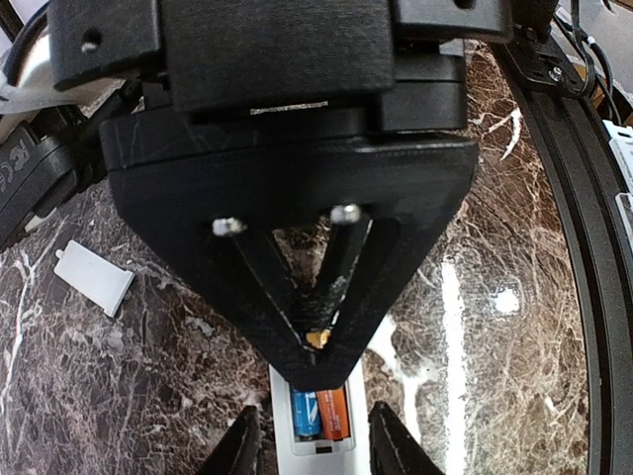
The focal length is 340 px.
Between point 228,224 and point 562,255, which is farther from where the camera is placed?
point 562,255

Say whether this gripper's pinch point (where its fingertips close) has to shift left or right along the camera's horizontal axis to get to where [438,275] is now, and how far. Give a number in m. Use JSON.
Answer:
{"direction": "right", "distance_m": 0.060}

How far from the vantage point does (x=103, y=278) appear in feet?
0.54

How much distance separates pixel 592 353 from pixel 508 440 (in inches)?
2.62

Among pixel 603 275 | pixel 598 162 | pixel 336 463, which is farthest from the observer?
pixel 598 162

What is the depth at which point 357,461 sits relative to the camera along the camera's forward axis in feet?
0.34

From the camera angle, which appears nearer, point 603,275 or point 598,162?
point 603,275

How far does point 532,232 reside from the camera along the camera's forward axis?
159 mm

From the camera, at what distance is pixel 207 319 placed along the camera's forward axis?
0.505ft

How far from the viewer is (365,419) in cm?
11.3

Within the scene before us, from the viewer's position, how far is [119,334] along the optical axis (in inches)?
6.02

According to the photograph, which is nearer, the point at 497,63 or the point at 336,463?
the point at 336,463

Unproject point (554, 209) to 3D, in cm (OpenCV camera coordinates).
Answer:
(14.5, -1.7, 16.3)

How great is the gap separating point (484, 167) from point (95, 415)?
0.834 feet

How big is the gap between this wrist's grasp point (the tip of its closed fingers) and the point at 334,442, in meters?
0.03

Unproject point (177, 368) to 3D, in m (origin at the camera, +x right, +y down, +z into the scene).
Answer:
(-0.062, 0.061, 0.145)

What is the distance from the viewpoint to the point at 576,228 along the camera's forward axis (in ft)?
0.52

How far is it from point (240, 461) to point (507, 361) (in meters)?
0.13

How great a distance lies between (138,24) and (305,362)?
0.08 m

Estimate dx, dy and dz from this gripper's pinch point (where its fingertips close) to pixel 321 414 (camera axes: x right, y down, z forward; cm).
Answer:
(0.3, 1.1, 2.3)

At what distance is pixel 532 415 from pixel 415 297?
0.08 meters

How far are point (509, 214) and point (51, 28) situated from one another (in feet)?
0.65

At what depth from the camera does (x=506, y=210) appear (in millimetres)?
165

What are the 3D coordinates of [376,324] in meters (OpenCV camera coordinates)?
(0.016, 0.020, 0.079)

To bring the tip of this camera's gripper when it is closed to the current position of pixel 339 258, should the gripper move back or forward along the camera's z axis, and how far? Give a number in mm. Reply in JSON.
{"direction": "forward", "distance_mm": 23}

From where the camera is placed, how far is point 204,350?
148mm

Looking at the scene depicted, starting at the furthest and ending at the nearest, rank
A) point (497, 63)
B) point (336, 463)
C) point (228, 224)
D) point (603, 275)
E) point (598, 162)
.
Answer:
point (497, 63)
point (598, 162)
point (603, 275)
point (336, 463)
point (228, 224)
